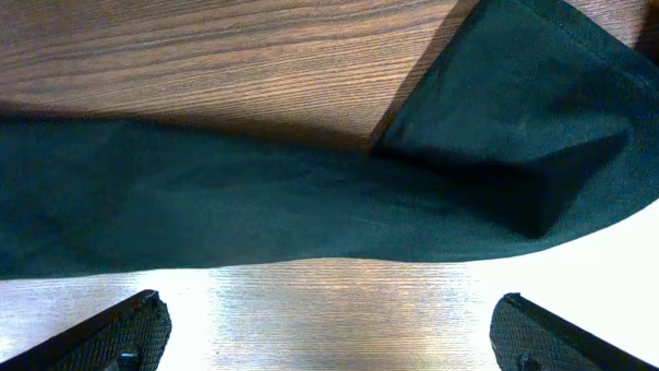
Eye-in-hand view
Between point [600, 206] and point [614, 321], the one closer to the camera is point [600, 206].
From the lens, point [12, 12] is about 26.0 cm away.
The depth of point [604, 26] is 19.1 cm.
